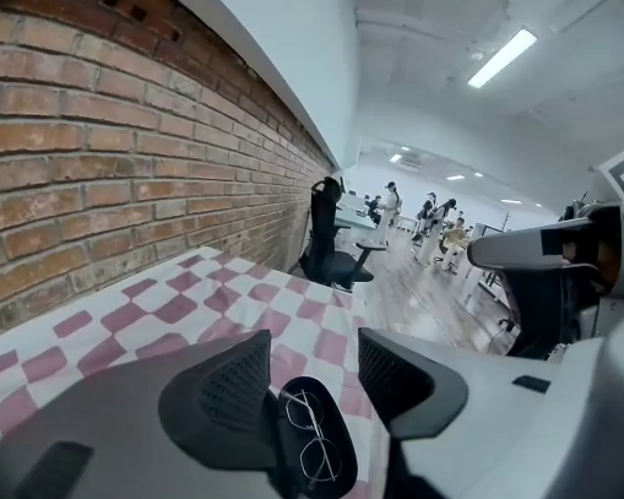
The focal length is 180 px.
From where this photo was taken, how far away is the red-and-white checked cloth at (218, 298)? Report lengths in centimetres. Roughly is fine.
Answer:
I'd estimate 40 centimetres.
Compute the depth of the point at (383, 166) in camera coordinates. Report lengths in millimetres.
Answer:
Somewhere near 4636 millimetres.
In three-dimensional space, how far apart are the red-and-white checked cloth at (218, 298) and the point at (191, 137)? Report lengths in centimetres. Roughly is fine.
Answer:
Somewhere around 46 centimetres.
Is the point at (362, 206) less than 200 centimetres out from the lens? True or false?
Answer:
false
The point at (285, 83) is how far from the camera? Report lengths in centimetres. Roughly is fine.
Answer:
The depth is 57 centimetres.
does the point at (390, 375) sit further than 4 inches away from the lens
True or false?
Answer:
false
